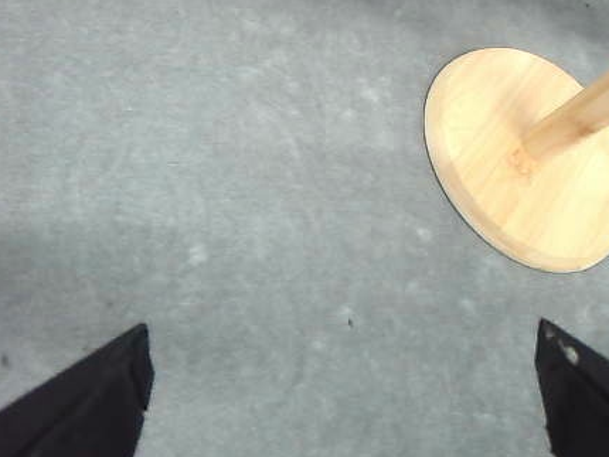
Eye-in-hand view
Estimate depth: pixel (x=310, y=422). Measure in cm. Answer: Somewhere near 29.0 cm.
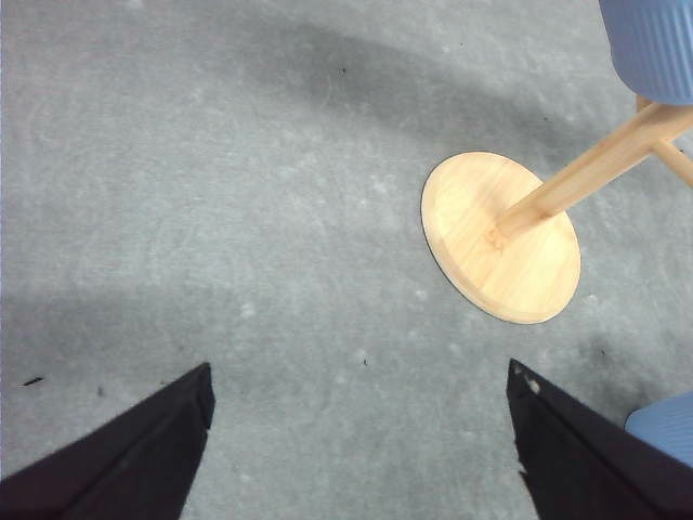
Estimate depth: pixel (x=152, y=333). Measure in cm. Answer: Somewhere near 26.6 cm.
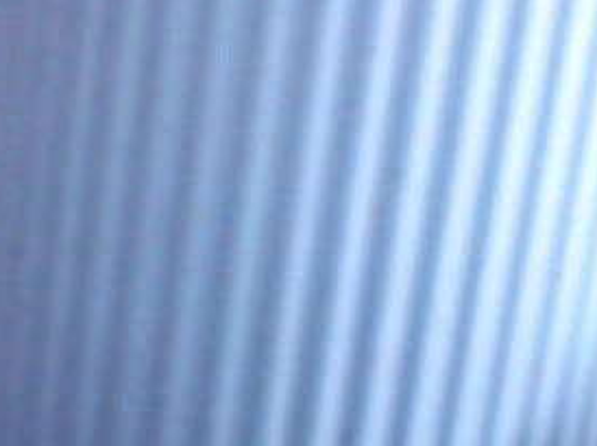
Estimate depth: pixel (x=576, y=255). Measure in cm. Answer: Somewhere near 7.2 cm.
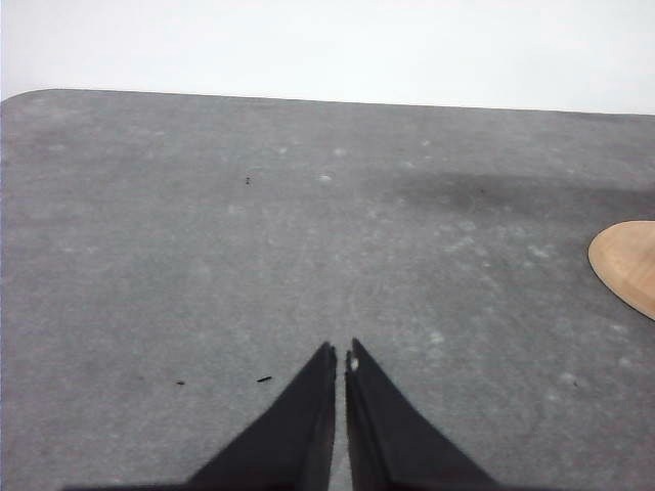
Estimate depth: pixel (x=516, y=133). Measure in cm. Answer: Somewhere near 62.4 cm.
